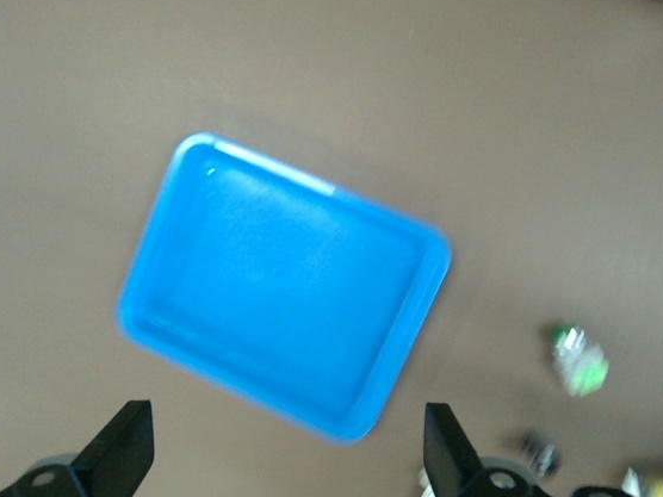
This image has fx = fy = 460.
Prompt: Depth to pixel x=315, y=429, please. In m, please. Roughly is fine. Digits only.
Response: 0.55

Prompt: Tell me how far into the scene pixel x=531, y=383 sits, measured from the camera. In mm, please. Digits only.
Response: 524

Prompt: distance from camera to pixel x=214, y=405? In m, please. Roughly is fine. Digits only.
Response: 0.57

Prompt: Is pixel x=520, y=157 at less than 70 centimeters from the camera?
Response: Yes

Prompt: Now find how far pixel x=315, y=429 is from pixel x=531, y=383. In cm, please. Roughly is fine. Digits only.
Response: 26

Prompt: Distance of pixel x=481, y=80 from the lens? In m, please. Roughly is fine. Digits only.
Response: 0.51

